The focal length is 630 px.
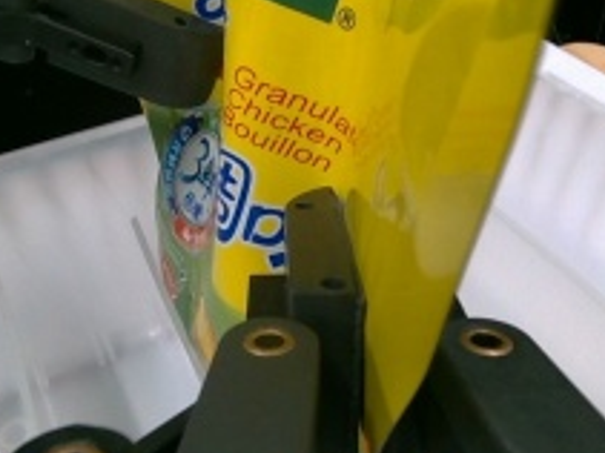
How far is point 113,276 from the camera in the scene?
9.04 inches

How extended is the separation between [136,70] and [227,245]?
4.9 centimetres

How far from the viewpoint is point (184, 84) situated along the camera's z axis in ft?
0.48

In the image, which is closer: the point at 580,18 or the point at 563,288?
the point at 563,288

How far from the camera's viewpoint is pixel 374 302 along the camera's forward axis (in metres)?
0.08

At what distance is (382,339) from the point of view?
7.6 centimetres

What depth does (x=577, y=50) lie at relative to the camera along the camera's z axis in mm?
464

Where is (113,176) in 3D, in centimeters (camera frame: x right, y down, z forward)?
(-6.5, -1.8, 21.3)

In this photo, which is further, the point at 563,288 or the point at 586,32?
the point at 586,32

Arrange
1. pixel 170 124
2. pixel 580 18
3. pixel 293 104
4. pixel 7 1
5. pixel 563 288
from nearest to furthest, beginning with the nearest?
pixel 293 104
pixel 7 1
pixel 170 124
pixel 563 288
pixel 580 18

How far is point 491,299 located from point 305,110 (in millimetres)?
159

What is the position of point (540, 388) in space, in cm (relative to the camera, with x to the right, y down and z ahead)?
(2.4, 1.6, 6.3)

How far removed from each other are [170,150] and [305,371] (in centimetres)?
11.7

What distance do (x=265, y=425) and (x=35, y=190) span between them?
6.73 inches

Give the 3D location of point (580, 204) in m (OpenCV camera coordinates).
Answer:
(0.097, -0.008, 0.220)

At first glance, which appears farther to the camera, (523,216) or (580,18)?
(580,18)

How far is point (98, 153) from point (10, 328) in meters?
0.07

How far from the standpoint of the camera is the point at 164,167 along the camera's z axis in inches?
6.84

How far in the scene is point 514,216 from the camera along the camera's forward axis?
24.7 cm

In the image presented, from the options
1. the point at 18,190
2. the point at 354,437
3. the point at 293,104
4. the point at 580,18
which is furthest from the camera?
the point at 580,18

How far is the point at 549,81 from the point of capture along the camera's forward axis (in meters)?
0.22

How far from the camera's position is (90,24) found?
139mm

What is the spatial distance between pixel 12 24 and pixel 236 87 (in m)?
0.06
